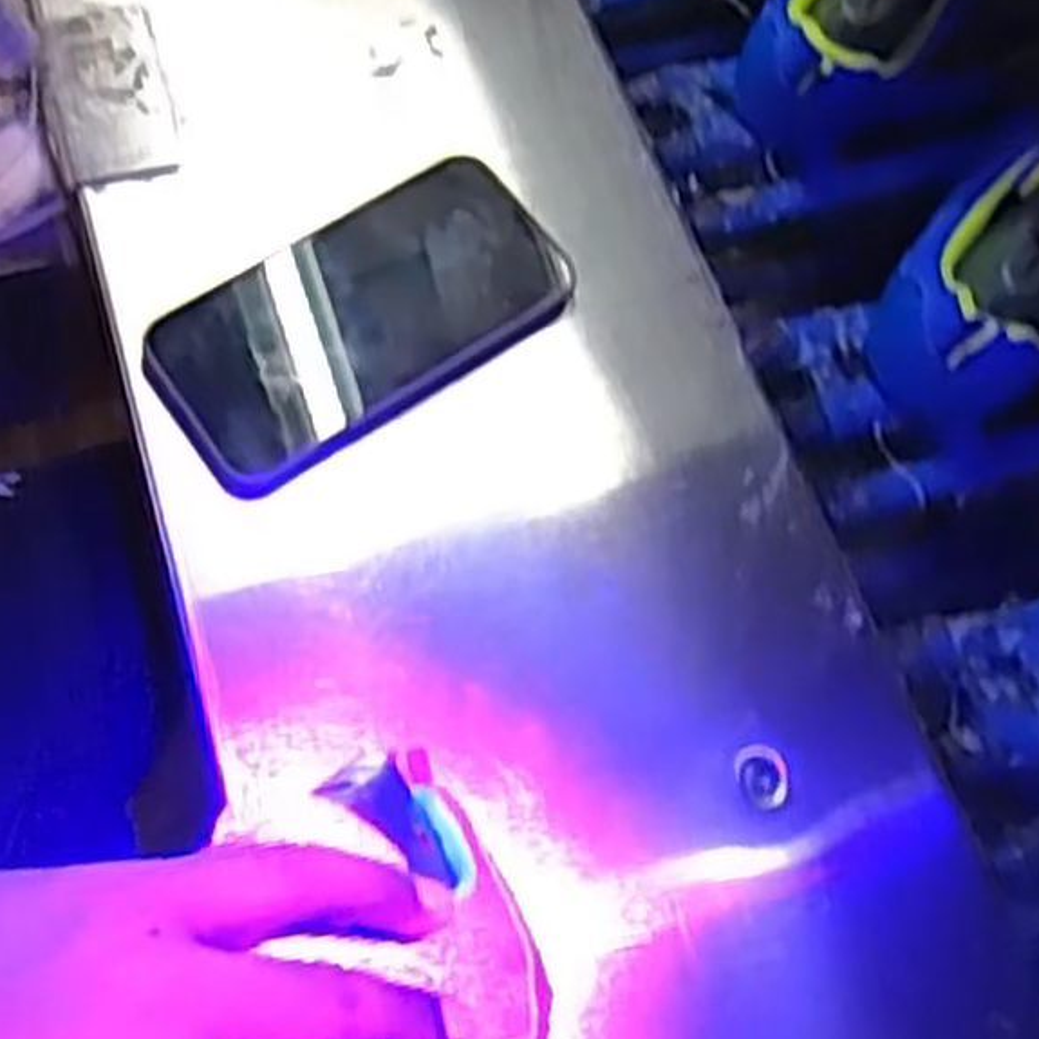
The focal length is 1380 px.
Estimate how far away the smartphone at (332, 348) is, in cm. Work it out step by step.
Opposite edges: (181, 426), (532, 214)
Actual size across the view ≈ 16.0 cm
Size in the image = √((532 − 181)² + (426 − 214)²) = 410 px
Distance from the camera = focal length × actual size / size in the image = 1380 × 16.0 / 410 = 53.9 cm
